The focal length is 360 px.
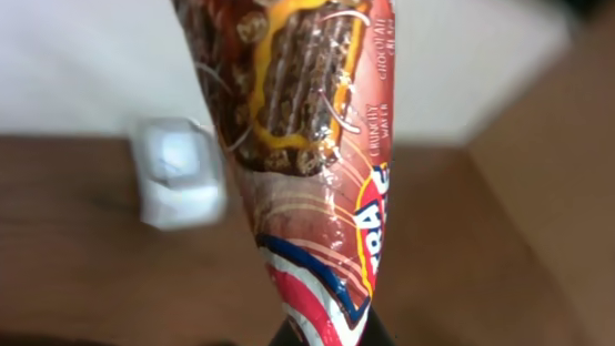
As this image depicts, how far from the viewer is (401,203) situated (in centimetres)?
73.6

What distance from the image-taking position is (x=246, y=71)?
62 mm

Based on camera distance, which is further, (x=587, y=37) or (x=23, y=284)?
(x=587, y=37)

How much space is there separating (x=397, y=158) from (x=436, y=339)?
40.3cm

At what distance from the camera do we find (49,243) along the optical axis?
16.28 inches

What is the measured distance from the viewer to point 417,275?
63.5 centimetres

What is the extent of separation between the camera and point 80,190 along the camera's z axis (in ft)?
1.525

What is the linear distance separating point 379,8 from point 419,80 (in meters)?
0.685

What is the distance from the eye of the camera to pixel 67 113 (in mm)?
471

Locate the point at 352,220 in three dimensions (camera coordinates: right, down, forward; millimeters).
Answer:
(8, 8, 63)

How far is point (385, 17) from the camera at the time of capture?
2.57 inches

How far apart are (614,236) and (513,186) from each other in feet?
0.768

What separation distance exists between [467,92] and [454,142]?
0.718 feet

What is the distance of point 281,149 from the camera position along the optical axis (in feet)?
0.201

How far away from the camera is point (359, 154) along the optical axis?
64mm

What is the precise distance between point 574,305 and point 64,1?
1072 millimetres

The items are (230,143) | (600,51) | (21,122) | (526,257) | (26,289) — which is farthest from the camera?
(526,257)

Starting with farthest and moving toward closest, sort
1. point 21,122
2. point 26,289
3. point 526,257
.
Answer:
point 526,257, point 21,122, point 26,289

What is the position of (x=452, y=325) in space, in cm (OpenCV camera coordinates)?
(25.1, 26.4, 60.0)

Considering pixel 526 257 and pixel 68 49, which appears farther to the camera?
pixel 526 257

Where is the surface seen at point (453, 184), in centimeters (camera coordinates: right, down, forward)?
(36.3, 2.9, 87.5)

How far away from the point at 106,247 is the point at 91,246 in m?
0.015

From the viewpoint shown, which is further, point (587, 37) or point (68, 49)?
point (587, 37)
